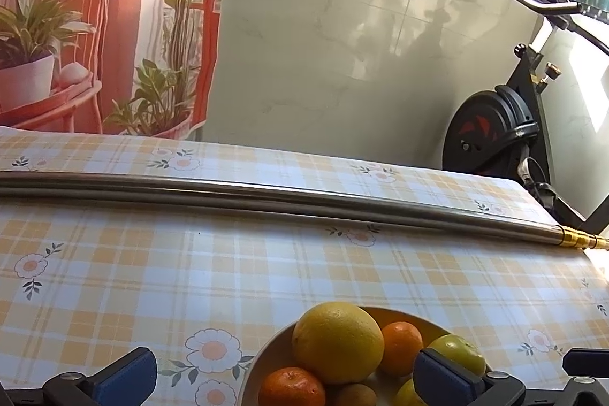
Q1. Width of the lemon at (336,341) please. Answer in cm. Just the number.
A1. 5.8

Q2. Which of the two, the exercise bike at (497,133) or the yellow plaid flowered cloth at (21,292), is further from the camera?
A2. exercise bike

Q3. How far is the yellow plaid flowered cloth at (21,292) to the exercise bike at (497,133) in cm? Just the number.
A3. 135.4

